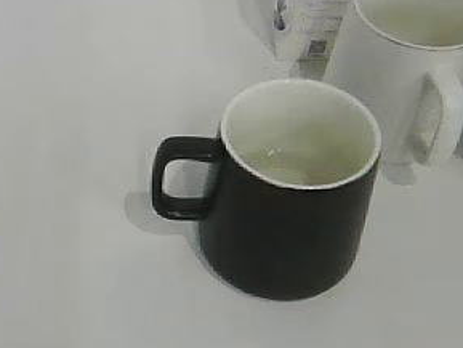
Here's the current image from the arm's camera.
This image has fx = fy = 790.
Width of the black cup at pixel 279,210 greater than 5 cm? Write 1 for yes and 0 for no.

1

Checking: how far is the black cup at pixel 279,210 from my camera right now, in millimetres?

About 375 mm.

